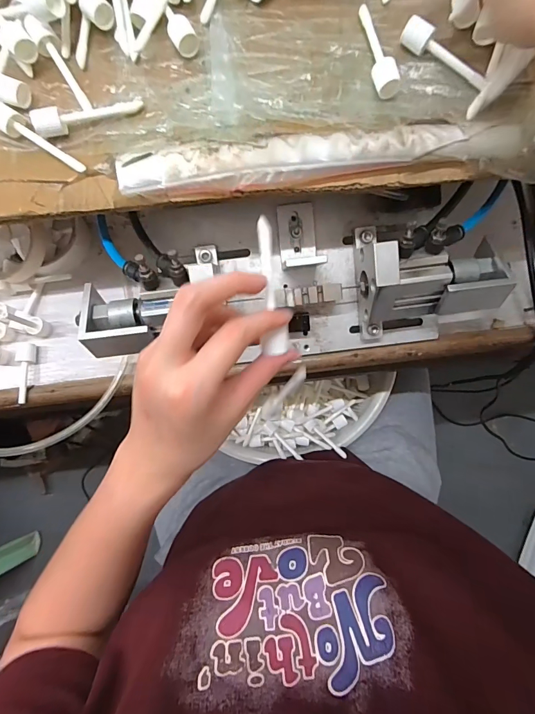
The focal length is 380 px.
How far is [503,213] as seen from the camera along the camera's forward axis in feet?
1.43

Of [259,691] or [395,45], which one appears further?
[395,45]

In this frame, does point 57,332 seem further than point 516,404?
No

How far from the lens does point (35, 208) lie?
0.973 feet

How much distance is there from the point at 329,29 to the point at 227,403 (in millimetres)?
317

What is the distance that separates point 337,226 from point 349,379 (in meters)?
0.32

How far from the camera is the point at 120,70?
0.30 metres

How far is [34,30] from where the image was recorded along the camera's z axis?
0.961 feet

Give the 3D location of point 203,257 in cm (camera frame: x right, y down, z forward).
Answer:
(-6.1, -9.5, 36.1)

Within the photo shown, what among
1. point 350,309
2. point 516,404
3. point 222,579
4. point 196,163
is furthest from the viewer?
point 516,404

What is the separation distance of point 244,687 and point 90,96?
1.365 ft

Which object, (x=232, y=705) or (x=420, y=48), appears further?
(x=420, y=48)

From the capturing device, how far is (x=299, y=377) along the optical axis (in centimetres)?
39.3

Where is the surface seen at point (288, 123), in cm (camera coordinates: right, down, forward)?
(1.6, -18.4, 29.7)

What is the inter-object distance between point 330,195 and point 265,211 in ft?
0.22

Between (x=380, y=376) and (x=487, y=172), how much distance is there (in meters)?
0.36

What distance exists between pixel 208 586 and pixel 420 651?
0.13 metres

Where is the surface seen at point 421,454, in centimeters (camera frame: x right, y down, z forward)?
(22.2, 14.0, 54.3)

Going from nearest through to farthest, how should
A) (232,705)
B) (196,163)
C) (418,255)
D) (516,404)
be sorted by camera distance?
(232,705) → (196,163) → (418,255) → (516,404)

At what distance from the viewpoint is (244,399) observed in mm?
230

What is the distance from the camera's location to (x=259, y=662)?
21.2cm

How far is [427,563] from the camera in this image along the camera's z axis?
0.24 metres

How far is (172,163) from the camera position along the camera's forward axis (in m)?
0.28
